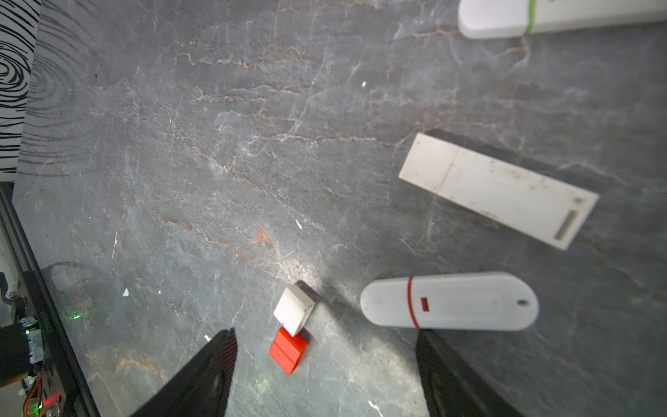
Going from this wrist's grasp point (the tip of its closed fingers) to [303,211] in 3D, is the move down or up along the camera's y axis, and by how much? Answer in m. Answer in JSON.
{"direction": "up", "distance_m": 0.049}

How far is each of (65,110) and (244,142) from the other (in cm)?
30.1

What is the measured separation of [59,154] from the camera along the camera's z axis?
11.29 inches

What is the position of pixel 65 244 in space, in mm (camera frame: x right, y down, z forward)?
(-314, 41, 279)

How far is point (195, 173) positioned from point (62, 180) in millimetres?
257

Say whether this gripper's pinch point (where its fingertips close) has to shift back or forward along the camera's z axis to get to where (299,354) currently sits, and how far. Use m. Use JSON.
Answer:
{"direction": "forward", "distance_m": 0.021}

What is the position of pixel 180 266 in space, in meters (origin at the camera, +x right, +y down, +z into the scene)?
(-0.109, 0.041, 0.174)

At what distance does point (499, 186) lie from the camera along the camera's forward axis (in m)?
0.079

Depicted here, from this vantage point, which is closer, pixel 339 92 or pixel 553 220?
pixel 553 220

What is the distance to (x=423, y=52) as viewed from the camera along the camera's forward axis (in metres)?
0.097

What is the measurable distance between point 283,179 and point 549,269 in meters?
0.117

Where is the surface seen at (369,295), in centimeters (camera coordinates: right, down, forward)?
(1.9, 3.6, 10.4)

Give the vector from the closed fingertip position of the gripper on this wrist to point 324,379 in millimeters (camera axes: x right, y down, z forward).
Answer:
(-2, 31, 23)

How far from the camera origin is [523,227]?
0.076 m

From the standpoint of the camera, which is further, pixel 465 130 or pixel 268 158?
pixel 268 158

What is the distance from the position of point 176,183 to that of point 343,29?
15.1 centimetres

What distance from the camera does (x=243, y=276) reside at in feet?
0.474

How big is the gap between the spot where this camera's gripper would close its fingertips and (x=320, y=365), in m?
0.035

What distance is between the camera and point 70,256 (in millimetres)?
272

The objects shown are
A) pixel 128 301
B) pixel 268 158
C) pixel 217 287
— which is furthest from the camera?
pixel 128 301

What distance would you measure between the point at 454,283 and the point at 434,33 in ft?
0.304

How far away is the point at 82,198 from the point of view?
0.255 meters

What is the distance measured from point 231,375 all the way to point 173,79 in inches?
7.56

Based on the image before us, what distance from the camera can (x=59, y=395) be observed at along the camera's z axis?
0.258 meters

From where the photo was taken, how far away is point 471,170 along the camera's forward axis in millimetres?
83

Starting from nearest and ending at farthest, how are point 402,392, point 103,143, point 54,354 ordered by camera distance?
point 402,392, point 103,143, point 54,354

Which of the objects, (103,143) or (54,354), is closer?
(103,143)
